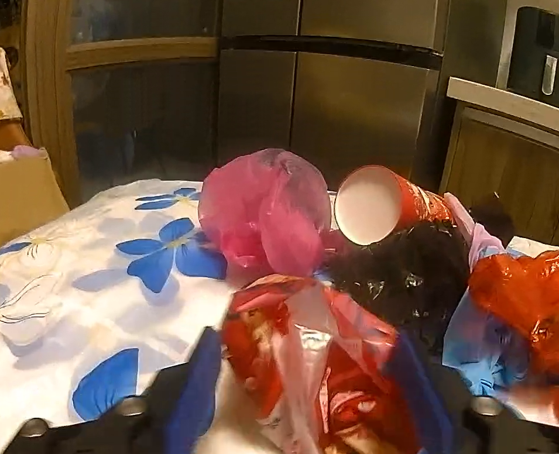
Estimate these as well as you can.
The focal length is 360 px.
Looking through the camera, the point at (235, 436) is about 140mm away.
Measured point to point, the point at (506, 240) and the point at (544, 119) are 557mm apart.
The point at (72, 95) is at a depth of 852mm.
